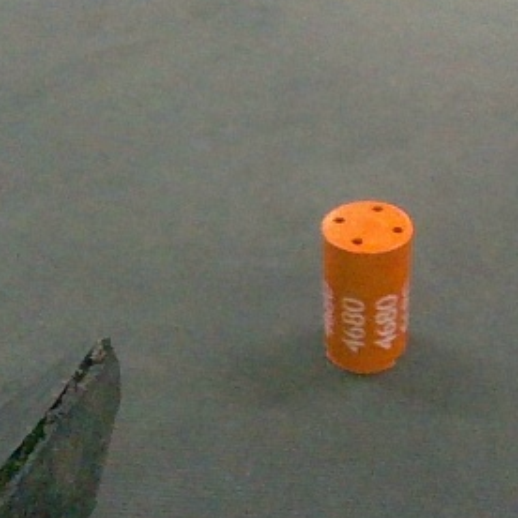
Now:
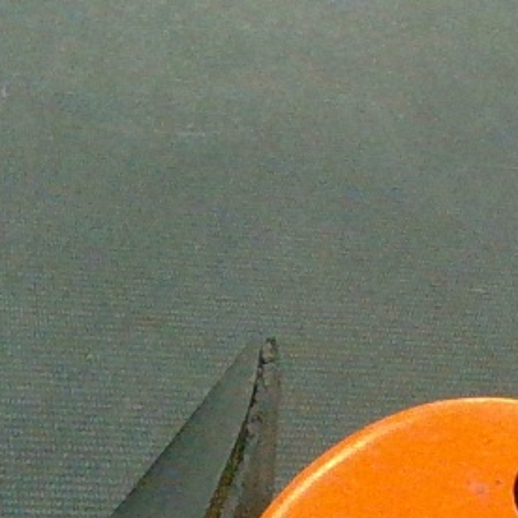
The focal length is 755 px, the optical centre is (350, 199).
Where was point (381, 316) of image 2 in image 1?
[409, 371]
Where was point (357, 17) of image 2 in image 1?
[399, 189]
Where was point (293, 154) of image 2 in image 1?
hidden
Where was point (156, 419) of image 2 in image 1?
[249, 430]
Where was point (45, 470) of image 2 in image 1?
[175, 458]
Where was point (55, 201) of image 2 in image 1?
[184, 305]
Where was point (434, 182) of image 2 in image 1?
[452, 290]
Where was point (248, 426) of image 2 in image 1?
on the gripper
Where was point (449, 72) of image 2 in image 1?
[467, 221]
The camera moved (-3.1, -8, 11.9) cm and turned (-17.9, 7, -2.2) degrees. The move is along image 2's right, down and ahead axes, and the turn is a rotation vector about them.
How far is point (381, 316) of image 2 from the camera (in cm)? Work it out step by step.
Same point in image 1: (409, 371)
Lens distortion: small
Corrected for the turn = (409, 371) rotated by (17.9, -7, 2.2) degrees = (314, 132)
Shift in y = 132 - 316 = -184 px
Pixels from centre = 132 - 199 = -67 px
Depth = (focal length * move down - pixels from centre * move ahead) / shift = (755 * (-8) - (-67) * 11.9) / (-184) = (-6040 - (-797.3)) / (-184) = -5242.7 / (-184) = 28.5 cm
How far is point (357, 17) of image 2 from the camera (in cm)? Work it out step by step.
Same point in image 1: (399, 189)
Lens distortion: small
Corrected for the turn = (399, 189) rotated by (17.9, -7, 2.2) degrees = (311, -56)
Shift in y = -56 - 17 = -73 px
Pixels from centre = -56 - 199 = -255 px
Depth = (focal length * move down - pixels from centre * move ahead) / shift = (755 * (-8) - (-255) * 11.9) / (-73) = (-6040 - (-3034.5)) / (-73) = -3005.5 / (-73) = 41.2 cm
